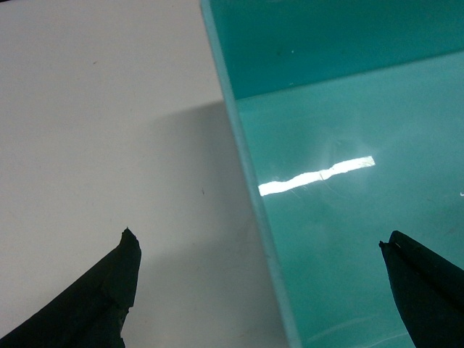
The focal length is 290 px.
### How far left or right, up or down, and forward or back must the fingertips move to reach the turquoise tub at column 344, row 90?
Right 7.4 centimeters / up 1.5 centimeters / forward 15.7 centimeters.

